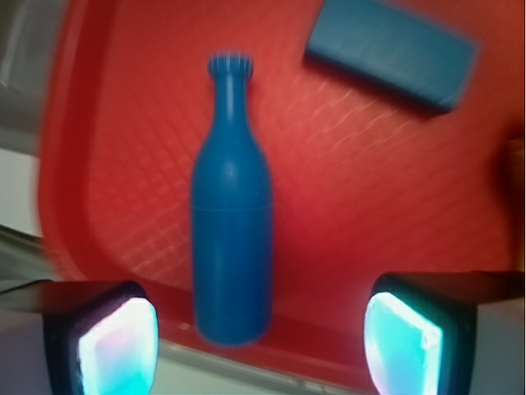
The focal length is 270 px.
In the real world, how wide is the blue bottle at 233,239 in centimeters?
3.7

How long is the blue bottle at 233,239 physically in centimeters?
13.0

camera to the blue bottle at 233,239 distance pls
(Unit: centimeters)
11.8

